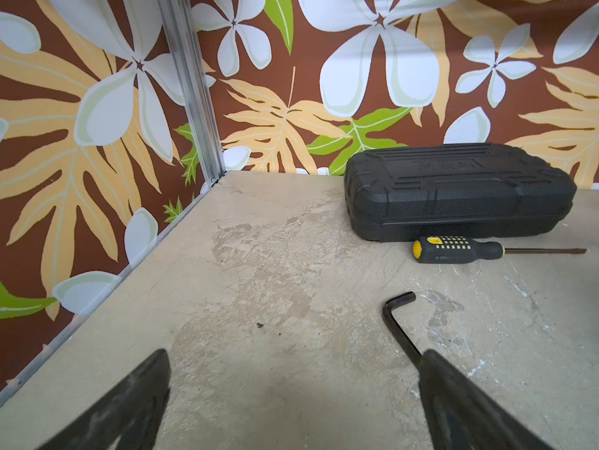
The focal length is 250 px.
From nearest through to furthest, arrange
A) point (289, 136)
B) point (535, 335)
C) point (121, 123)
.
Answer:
point (535, 335)
point (121, 123)
point (289, 136)

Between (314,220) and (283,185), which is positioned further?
(283,185)

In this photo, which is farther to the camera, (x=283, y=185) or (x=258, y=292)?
(x=283, y=185)

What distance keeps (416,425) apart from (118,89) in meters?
0.47

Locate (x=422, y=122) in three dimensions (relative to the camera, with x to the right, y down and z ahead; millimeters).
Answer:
(207, -161, 427)

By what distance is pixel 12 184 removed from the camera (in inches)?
9.20

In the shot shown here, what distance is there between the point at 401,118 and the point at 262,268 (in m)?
0.34

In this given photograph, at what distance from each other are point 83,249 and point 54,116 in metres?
0.14

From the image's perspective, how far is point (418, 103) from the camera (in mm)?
413

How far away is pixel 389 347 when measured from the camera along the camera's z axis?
218 millimetres

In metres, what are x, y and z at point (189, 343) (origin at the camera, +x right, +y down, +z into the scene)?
(-0.101, 0.102, 0.231)

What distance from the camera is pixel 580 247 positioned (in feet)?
0.98

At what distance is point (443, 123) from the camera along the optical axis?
0.42 m

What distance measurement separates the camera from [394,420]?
0.589 feet

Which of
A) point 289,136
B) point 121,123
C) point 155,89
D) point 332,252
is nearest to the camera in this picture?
point 332,252

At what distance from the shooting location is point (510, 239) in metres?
0.31

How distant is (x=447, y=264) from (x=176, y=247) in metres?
0.34

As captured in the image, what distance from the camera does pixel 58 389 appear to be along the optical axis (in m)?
0.20

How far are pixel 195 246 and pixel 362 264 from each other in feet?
0.71

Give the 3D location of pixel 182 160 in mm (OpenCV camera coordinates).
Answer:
(-219, -114, 468)

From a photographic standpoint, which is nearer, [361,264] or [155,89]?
[361,264]

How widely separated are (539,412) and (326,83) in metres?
0.44

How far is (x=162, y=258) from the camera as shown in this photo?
1.051 ft
